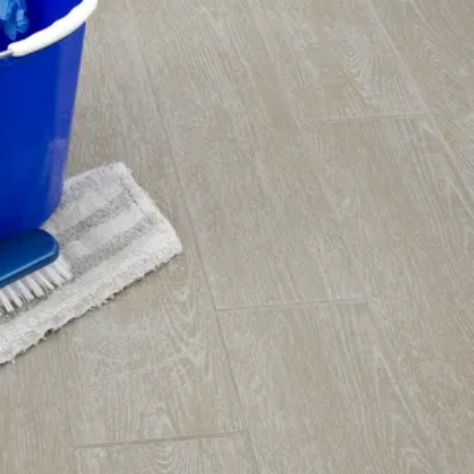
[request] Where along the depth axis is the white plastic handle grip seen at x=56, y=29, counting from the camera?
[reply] 1.312 m.
